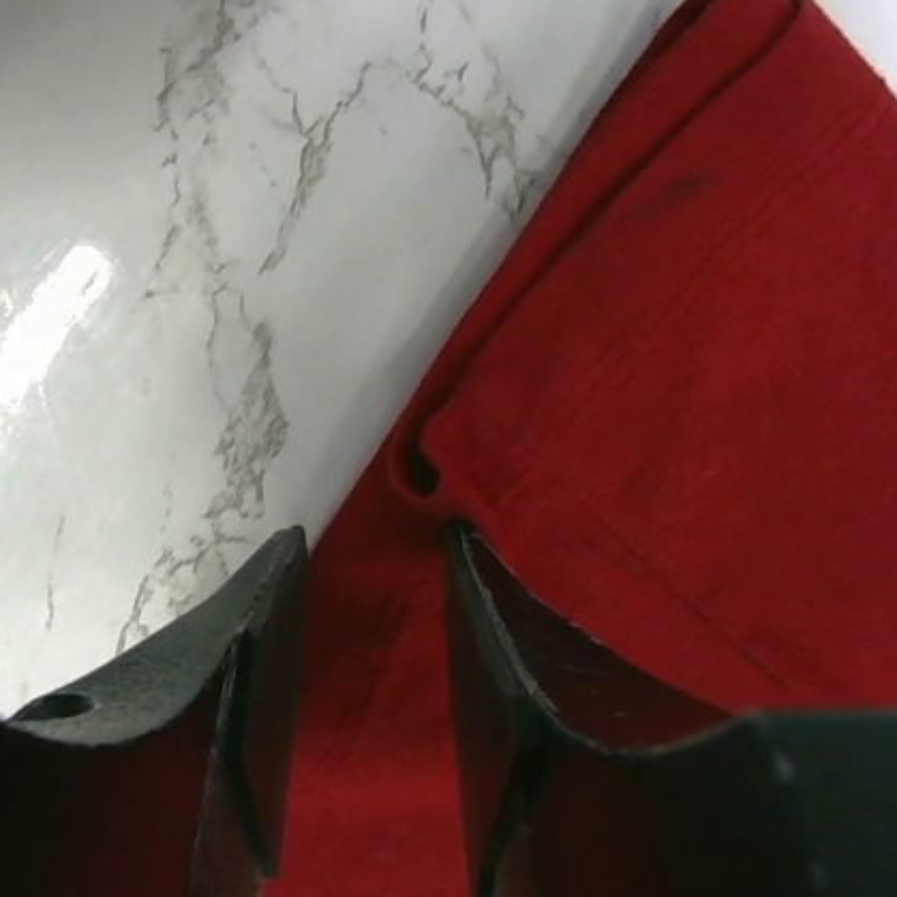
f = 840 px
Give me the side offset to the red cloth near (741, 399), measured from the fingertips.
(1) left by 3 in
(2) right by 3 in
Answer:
2
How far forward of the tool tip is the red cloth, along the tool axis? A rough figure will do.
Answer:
1 in
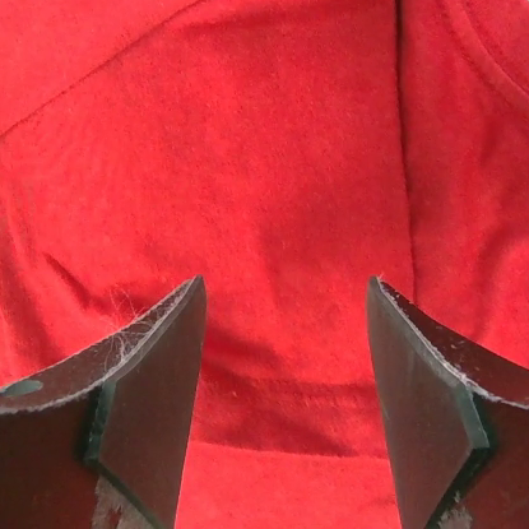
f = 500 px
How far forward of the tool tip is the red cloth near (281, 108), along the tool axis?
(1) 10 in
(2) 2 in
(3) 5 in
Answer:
2
